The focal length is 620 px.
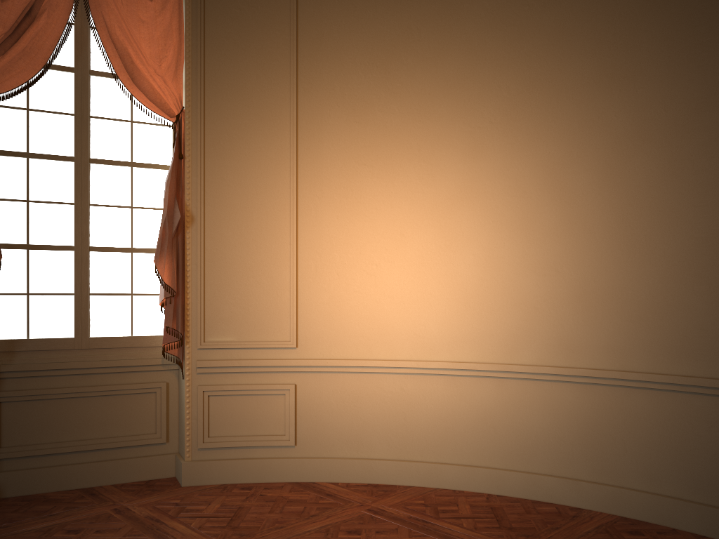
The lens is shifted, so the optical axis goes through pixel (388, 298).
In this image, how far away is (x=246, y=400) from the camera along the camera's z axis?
4498mm

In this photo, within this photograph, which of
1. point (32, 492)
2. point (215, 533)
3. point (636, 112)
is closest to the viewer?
point (215, 533)

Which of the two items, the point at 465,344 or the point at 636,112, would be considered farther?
the point at 465,344

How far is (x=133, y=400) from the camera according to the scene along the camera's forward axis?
4.52 meters

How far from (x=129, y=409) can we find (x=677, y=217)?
3.88 m

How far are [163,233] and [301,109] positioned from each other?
4.34ft

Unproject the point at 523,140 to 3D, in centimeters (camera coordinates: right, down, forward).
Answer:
(90, -105, 416)

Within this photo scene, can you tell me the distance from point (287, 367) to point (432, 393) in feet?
3.47

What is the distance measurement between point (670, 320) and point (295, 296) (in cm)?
248

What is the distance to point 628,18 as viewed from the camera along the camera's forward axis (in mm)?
3801

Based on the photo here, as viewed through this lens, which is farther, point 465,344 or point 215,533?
point 465,344

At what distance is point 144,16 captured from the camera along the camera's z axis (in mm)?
4360

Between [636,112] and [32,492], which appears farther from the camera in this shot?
[32,492]

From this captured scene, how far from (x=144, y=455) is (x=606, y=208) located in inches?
143

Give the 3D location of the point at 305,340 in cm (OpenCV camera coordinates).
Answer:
(-60, 31, 452)

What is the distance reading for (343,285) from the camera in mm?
4511

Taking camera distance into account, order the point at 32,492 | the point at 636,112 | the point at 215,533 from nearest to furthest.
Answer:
the point at 215,533 < the point at 636,112 < the point at 32,492

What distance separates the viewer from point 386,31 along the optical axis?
4.47m

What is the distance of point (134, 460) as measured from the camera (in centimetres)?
449

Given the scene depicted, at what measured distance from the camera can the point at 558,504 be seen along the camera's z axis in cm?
401

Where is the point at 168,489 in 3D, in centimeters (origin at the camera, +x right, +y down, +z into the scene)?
(-152, 133, 432)

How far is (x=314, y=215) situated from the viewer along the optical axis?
4.52 metres

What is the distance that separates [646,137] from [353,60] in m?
2.09
